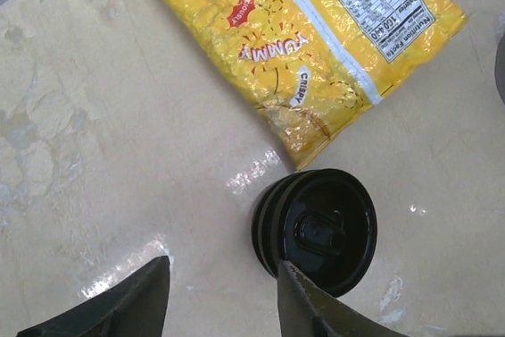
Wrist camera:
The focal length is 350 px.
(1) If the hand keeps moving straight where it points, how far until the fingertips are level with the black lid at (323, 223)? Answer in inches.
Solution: Approx. 3.3 in
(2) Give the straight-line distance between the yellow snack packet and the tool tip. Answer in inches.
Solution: Approx. 7.3 in
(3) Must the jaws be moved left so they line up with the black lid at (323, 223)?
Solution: Nope
